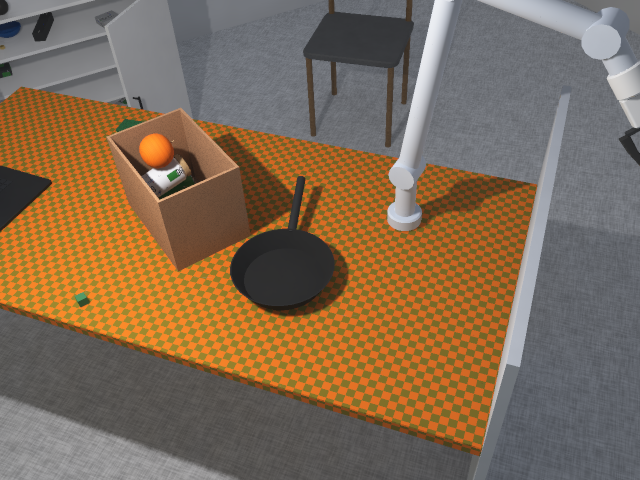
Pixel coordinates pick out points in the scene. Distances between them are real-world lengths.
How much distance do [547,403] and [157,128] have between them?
1510 mm

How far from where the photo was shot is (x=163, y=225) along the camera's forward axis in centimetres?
145.4

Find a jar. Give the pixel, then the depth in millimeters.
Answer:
(167,176), 1603 millimeters

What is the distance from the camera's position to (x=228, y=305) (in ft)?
4.824

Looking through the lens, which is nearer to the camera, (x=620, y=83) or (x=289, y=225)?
(x=620, y=83)

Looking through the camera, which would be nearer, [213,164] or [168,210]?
[168,210]

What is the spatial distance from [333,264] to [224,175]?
12.50 inches

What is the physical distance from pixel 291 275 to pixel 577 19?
0.796 metres

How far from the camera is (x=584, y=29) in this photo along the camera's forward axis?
3.697 feet

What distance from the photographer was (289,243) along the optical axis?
62.20 inches

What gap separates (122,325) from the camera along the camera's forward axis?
4.735 feet

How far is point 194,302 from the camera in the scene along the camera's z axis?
4.859 ft

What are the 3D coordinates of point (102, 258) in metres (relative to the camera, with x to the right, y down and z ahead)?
(-0.532, 0.045, 1.592)

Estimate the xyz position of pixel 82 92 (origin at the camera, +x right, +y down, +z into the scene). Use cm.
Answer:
(-110.3, -68.5, 302.2)

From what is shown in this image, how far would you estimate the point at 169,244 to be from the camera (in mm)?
1493

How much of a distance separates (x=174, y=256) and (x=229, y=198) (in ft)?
0.612

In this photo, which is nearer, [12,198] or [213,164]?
[213,164]

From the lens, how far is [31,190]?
1770 millimetres
